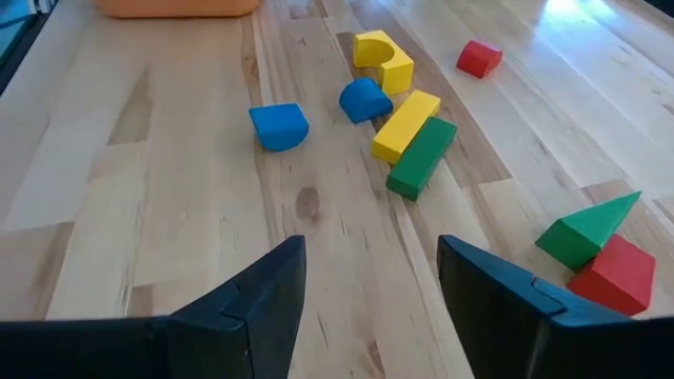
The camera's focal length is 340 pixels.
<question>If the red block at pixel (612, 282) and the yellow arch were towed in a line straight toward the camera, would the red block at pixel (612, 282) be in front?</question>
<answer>Yes</answer>
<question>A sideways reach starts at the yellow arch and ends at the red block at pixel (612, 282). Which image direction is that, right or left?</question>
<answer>Right</answer>
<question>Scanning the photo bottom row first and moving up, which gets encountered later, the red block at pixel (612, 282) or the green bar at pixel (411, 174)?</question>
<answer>The green bar</answer>
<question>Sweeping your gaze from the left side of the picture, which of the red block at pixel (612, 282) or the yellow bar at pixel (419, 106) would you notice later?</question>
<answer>The red block</answer>
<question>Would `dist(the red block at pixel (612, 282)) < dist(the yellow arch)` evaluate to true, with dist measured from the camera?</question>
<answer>Yes</answer>
